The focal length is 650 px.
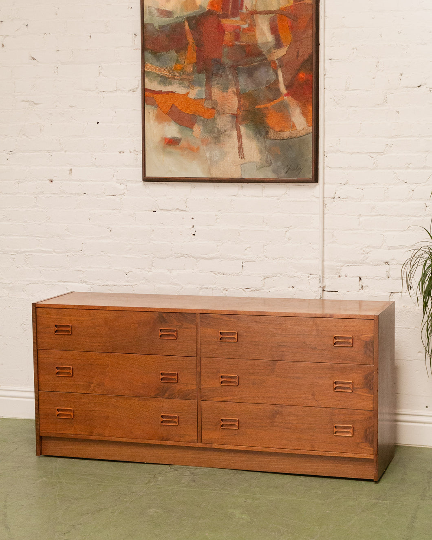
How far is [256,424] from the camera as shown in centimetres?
300

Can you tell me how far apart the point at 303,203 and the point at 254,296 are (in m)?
0.56

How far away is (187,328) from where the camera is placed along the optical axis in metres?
3.07

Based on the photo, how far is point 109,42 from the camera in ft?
11.8

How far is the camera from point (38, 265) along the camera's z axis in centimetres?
381

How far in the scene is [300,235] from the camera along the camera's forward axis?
11.3 ft

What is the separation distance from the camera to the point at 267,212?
349cm

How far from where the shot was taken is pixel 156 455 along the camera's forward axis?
317 cm

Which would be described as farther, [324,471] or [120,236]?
[120,236]

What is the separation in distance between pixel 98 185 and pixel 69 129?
354 millimetres

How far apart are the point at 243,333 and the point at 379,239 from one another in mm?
912

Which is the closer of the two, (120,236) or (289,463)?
(289,463)

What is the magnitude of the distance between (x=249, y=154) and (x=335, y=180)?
18.6 inches

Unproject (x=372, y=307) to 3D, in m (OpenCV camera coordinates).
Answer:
(0.73, 0.17, 3.04)

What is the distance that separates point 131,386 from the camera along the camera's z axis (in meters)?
3.14

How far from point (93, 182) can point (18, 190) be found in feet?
1.52

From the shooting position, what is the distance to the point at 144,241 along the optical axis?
366 centimetres

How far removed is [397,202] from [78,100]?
183cm

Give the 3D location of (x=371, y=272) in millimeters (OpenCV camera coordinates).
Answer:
(802, 13, 3385)

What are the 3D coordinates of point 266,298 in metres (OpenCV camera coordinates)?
(0.26, 0.15, 3.41)

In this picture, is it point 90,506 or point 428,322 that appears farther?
point 428,322
